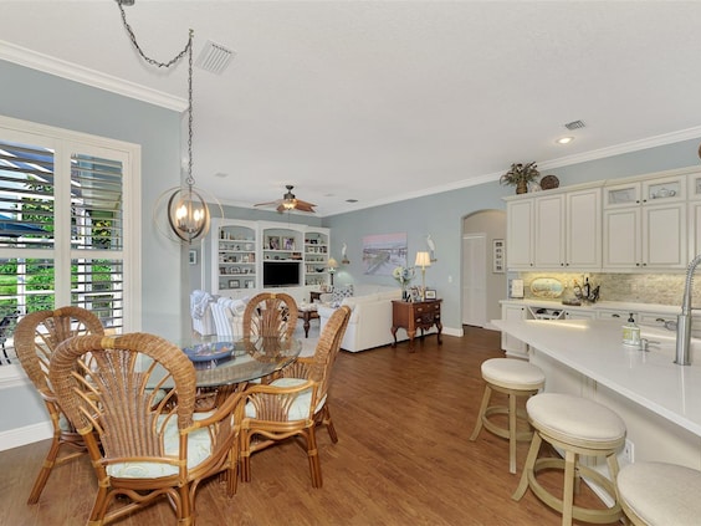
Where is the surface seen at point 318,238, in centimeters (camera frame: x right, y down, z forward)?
(-90, -73, 935)

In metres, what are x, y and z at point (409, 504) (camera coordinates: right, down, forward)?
(0.35, 1.40, 1.81)

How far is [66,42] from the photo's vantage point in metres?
2.32

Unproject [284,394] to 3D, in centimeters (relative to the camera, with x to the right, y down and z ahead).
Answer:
(-39, 78, 189)

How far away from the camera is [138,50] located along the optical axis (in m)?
2.34

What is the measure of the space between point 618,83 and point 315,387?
3378 millimetres

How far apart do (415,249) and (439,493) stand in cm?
521

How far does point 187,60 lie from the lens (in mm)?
2436

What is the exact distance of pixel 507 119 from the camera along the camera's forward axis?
127 inches

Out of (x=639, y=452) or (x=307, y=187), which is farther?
(x=307, y=187)

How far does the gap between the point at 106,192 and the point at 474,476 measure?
3.54 metres

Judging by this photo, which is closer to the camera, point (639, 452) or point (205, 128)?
point (639, 452)

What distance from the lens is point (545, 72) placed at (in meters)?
2.40

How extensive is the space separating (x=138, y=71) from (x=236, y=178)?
10.4 ft

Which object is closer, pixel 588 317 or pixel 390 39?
pixel 390 39

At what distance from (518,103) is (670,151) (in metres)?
2.28

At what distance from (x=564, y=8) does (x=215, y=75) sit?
8.16 ft

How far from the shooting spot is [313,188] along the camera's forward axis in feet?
21.2

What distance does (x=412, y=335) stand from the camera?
5063mm

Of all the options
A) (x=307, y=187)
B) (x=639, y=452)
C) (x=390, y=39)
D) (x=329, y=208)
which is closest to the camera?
(x=639, y=452)

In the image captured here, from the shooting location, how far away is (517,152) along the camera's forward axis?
13.6 ft

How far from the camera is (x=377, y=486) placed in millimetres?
1959

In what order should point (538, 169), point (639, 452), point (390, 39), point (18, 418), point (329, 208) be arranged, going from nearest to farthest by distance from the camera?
point (639, 452)
point (390, 39)
point (18, 418)
point (538, 169)
point (329, 208)
